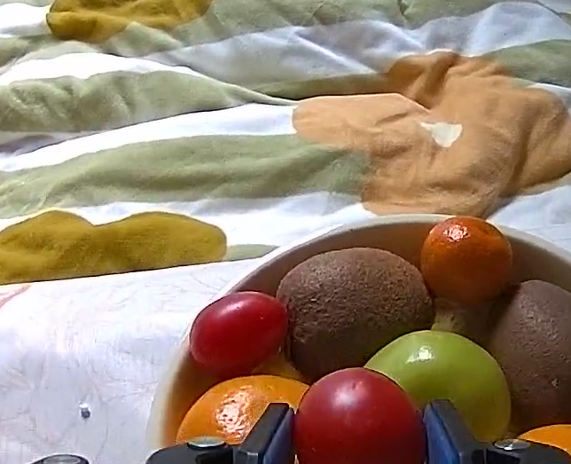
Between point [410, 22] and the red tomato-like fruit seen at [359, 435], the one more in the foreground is the red tomato-like fruit seen at [359, 435].
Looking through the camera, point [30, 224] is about 0.61 metres away.
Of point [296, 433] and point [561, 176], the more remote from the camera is point [561, 176].
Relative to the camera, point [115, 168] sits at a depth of 0.63 metres.
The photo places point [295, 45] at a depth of 0.72 metres.
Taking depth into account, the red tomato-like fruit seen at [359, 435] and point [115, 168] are 0.53 metres apart.
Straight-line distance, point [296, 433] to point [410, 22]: 0.68 metres.
